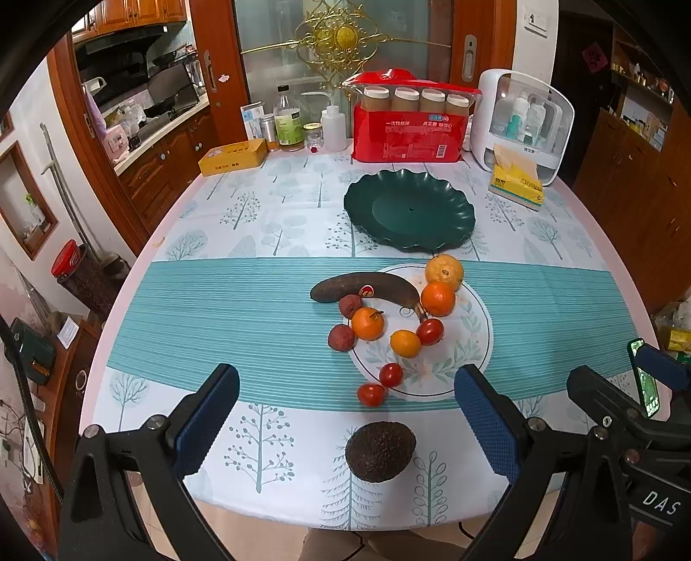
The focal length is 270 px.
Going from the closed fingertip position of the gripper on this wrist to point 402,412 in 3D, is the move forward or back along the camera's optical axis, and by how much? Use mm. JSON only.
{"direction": "forward", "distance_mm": 138}

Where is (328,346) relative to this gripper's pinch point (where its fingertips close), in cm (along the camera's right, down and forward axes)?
(-1.9, 3.1, 19.1)

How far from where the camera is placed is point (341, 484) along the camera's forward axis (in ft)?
0.735

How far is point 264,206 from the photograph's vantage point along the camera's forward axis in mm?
505

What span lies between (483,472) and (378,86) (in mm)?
681

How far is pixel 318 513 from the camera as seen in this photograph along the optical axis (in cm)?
20.4

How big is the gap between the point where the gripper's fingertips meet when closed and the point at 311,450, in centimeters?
18.1

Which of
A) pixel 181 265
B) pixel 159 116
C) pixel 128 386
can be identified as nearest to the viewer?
pixel 128 386

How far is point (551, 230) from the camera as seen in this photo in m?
0.442

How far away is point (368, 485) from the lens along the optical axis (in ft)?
0.729

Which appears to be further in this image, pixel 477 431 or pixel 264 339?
pixel 264 339

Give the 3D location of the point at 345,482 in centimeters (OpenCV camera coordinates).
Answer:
(0.2, 19.8, 22.5)

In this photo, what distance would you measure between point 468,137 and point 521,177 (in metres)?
0.294

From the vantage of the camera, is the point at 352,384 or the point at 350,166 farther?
the point at 350,166

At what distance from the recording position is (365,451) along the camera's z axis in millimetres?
201

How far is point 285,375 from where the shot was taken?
0.985 ft

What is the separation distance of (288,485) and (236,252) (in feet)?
1.196

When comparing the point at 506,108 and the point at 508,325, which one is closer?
the point at 508,325

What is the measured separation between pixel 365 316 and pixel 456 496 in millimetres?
236

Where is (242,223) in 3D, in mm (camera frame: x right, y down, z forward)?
(-195, -134, 475)

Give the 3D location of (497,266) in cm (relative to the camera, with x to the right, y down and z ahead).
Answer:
(25.3, -4.2, 38.5)

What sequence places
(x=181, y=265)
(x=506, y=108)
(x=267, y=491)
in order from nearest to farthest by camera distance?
(x=267, y=491) → (x=181, y=265) → (x=506, y=108)

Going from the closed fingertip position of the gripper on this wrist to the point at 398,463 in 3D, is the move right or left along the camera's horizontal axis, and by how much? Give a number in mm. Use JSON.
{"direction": "right", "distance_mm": 49}

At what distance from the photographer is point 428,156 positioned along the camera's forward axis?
0.579 m

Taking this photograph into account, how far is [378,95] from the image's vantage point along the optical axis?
438 mm

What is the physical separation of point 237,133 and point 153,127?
1.077m

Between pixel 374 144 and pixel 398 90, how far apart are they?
0.148 metres
